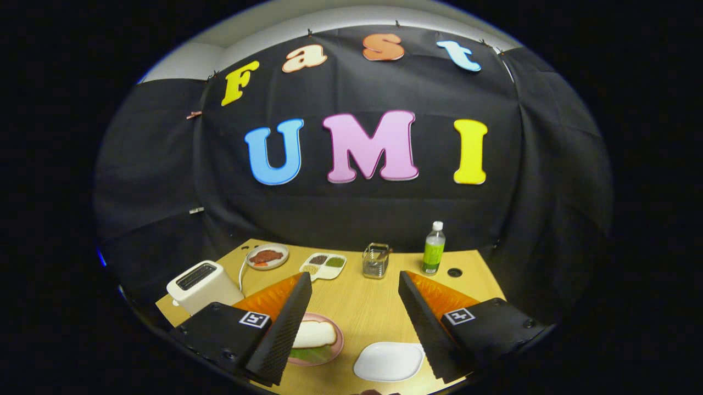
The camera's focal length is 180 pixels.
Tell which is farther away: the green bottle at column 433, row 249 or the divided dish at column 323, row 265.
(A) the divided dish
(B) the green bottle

(A) the divided dish

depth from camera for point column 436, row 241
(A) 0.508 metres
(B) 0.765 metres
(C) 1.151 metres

(A) 0.508 metres

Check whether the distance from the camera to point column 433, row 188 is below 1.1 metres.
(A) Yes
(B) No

(A) Yes

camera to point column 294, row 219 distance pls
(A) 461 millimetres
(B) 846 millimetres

(B) 846 millimetres

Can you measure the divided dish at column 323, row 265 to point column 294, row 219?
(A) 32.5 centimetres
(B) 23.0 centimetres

(A) 32.5 centimetres

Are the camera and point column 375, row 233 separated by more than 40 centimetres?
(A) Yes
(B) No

(A) Yes

